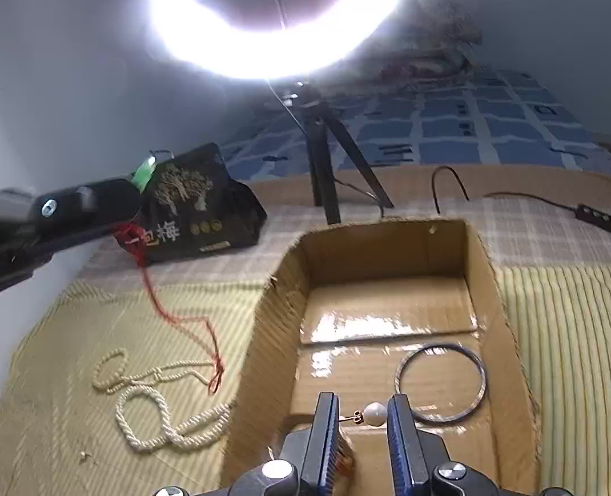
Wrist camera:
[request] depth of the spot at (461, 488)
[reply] It's about 58 mm away.
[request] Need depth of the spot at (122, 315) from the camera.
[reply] Close to 439 mm.
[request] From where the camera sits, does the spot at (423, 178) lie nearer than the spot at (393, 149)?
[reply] Yes.
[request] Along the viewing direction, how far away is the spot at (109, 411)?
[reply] The depth is 314 mm.
